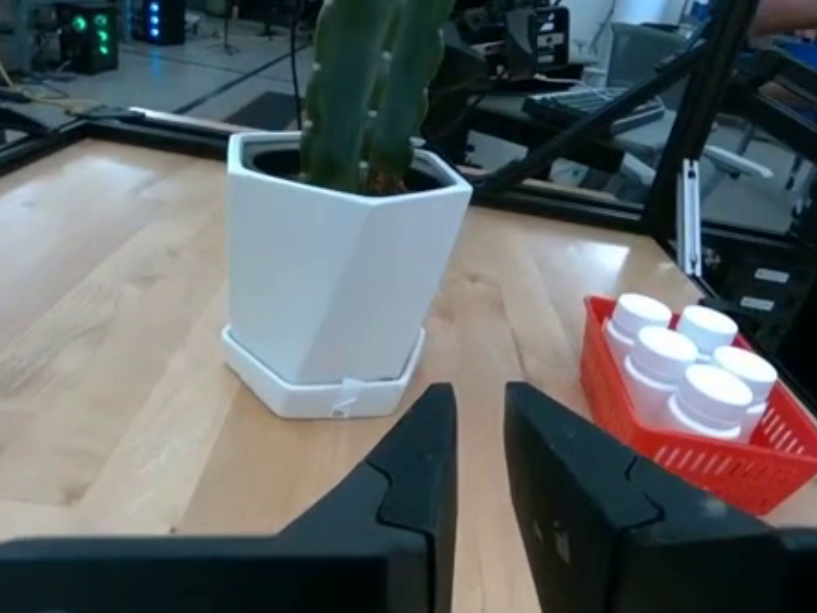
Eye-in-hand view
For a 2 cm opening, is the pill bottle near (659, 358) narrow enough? no
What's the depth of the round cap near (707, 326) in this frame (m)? I'd say 0.391 m.
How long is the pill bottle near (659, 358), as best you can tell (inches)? Best guess, 2.0 in.
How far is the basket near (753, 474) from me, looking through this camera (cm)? It's about 33.2 cm away.
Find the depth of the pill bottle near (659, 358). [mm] Estimated at 349 mm.
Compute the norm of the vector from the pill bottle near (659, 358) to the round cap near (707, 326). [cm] Looks like 6.6 cm.
